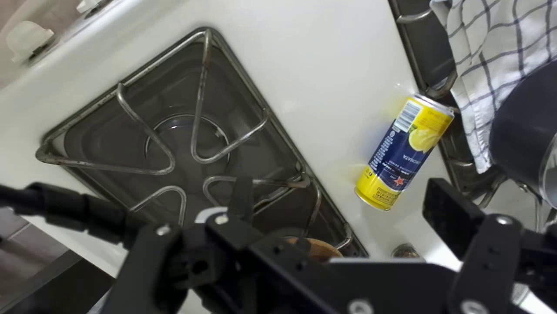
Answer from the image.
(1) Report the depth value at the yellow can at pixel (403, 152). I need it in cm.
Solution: It's 38.0 cm away.
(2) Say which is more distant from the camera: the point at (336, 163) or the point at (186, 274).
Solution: I'd go with the point at (336, 163).
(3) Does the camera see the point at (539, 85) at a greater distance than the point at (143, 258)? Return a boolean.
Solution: True
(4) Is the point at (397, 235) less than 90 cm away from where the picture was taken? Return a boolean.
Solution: True
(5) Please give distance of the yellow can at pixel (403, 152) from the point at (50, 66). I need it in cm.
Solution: That's roughly 38.0 cm.
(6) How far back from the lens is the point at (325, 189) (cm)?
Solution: 44.7 cm.
